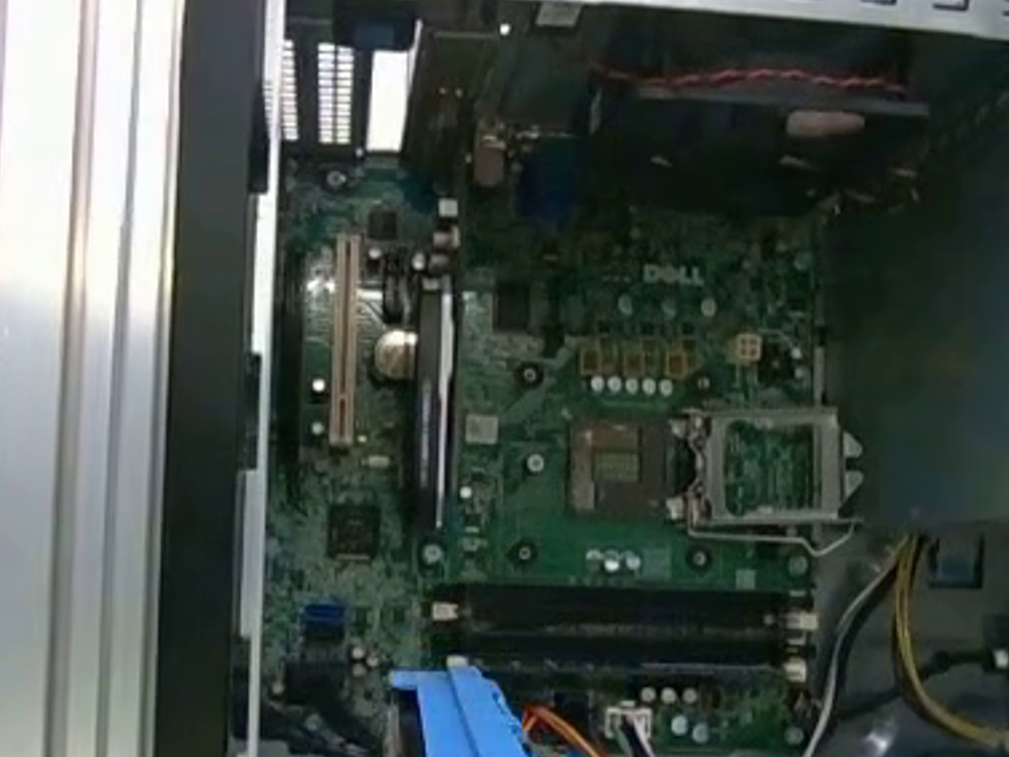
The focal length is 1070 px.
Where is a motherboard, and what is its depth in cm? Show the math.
Position in the image: (560, 448)
Edges: (532, 700), (575, 212)
Size in pixels = √((575 − 532)² + (700 − 212)²) = 490 px
Physical size ≈ 20.7 cm
Distance from the camera = focal length × physical size ÷ size in pixels = 1070 × 20.7 ÷ 490 = 45.2 cm
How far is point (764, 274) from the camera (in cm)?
45.7
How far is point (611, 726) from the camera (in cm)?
42.1
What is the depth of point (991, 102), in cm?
34.6
